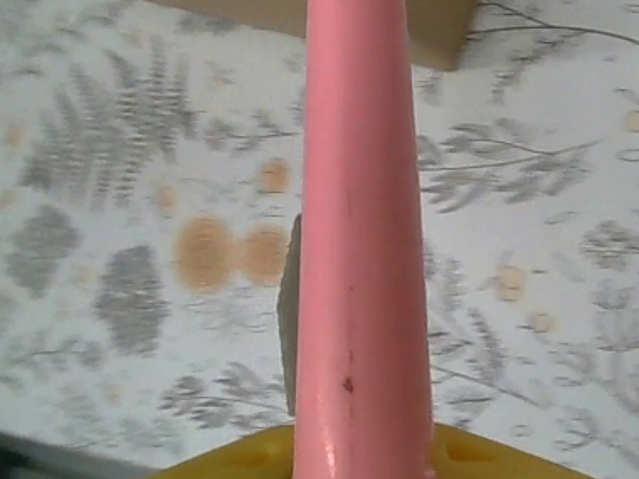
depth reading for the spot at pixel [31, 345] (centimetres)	42.3
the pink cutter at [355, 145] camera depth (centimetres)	7.7
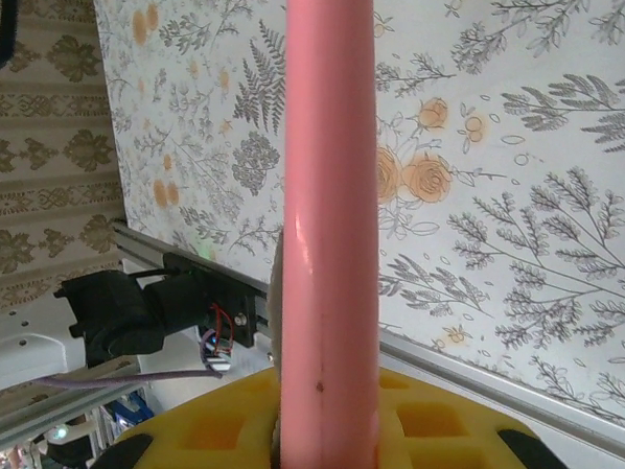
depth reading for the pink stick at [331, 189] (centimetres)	5.8
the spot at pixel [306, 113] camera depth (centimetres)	5.9
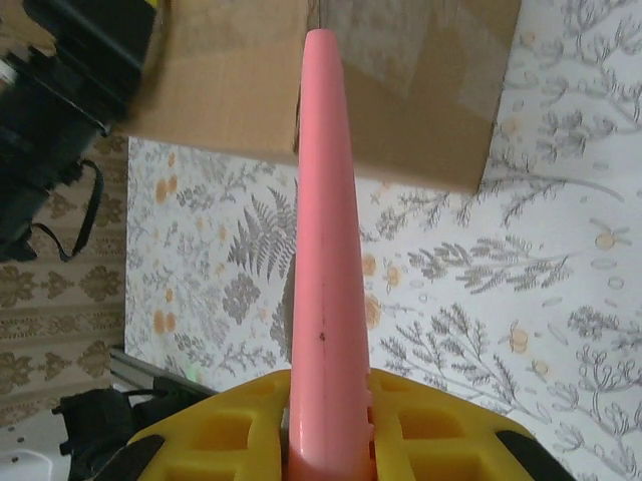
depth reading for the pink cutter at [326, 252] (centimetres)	7.2
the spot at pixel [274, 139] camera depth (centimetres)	15.1
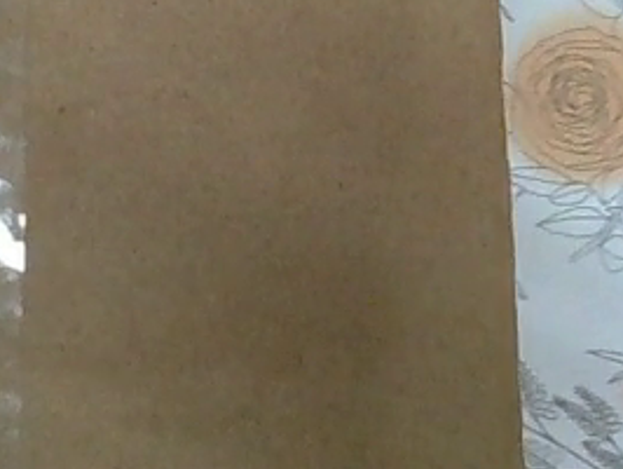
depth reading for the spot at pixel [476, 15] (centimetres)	9.4
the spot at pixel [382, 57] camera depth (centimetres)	9.3
